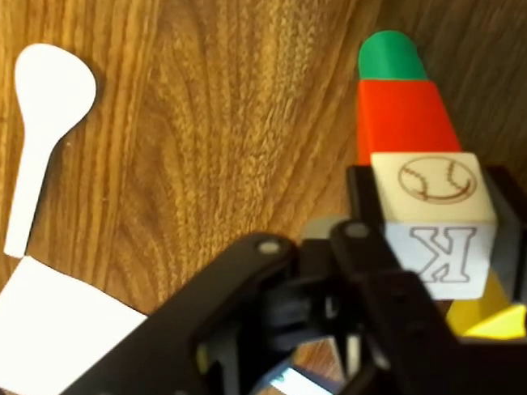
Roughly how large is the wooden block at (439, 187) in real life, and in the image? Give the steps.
Real span ≈ 2.8 cm
Edge pixels: (377, 187), (485, 187)
Span in pixels = 485 − 377 = 108 px
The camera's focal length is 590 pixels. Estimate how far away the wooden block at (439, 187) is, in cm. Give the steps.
Distance from the camera = focal length × real span ÷ span in pixels = 590 × 2.8 ÷ 108 = 15.3 cm
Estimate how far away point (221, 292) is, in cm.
10.4
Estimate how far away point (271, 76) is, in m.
0.293
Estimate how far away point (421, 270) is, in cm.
15.4
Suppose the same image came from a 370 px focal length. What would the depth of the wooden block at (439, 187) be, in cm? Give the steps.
Distance from the camera = focal length × real span ÷ span in pixels = 370 × 2.8 ÷ 108 = 9.6 cm
